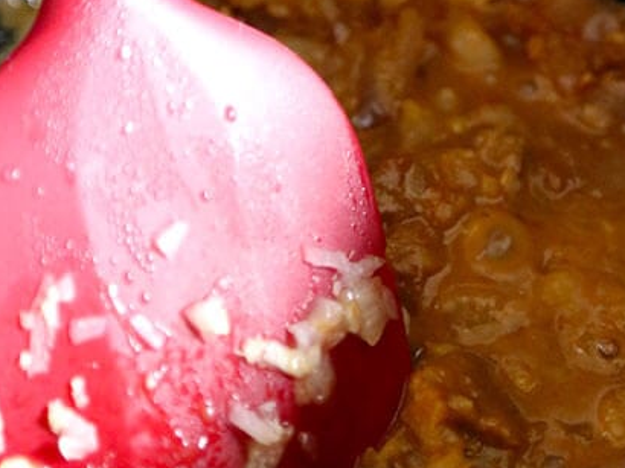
For this image, determine the depth of the chopped onion seen at [44, 322]. Use a full sentence.
The camera depth at the chopped onion seen at [44, 322] is 37.7 centimetres.

Is the distance from the camera to point [194, 307] smaller than the distance from the camera to point [613, 76]? Answer yes or no.
yes

Quick check: how far is the bubbling sauce seen at [529, 211] from the chopped onion seen at [44, 322]? Use a full sentence.
The chopped onion seen at [44, 322] lies at a distance from the bubbling sauce seen at [529, 211] of about 10.1 centimetres.

Where along the depth axis is the bubbling sauce seen at [529, 211], counting from the camera? Use a full sentence.
The distance between the lens and the bubbling sauce seen at [529, 211] is 44.3 centimetres.

Estimate the distance between the camera and point [534, 409]. Use a full sentence.
Along the camera's viewing axis, point [534, 409] is 41.6 centimetres out.

How far is point [244, 293] from me, looking through this camera? Use a full sentence.
The camera's distance to point [244, 293] comes out to 39.0 centimetres.

